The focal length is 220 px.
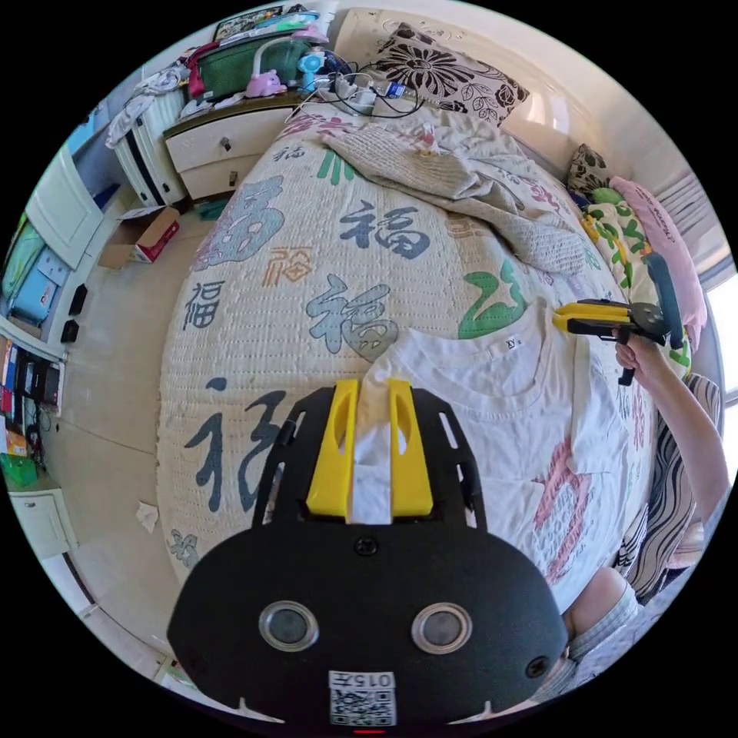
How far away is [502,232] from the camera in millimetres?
232

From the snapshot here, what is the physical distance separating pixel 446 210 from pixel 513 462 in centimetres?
32.9

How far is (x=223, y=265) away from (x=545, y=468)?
1.380 ft

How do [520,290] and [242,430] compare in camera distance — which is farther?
[520,290]

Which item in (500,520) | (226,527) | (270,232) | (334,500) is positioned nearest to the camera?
(334,500)

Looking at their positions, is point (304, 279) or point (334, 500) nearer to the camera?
point (334, 500)

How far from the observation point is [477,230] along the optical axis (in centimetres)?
23.1

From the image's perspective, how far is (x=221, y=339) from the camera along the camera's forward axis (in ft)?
0.534

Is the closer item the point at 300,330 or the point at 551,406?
the point at 300,330

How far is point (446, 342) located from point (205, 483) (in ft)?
0.814

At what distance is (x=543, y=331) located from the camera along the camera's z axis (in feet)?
0.730

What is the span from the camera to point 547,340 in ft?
0.741

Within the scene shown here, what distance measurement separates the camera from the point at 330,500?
0.202 ft

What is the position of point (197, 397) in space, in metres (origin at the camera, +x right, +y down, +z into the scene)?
(-0.152, 0.018, 0.151)

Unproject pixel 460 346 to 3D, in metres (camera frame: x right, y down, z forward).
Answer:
(0.083, -0.028, 0.192)

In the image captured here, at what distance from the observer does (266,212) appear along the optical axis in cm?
19.6

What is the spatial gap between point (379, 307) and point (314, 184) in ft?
0.699

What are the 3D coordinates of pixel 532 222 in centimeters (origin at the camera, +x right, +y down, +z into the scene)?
(23.0, -22.0, 20.9)

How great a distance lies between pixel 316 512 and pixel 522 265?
0.383 meters

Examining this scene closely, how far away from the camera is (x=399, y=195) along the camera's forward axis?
238 millimetres

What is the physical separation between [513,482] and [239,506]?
252 millimetres

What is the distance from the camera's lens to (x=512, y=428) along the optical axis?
182 millimetres

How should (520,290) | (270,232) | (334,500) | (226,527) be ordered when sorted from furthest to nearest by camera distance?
1. (520,290)
2. (270,232)
3. (226,527)
4. (334,500)
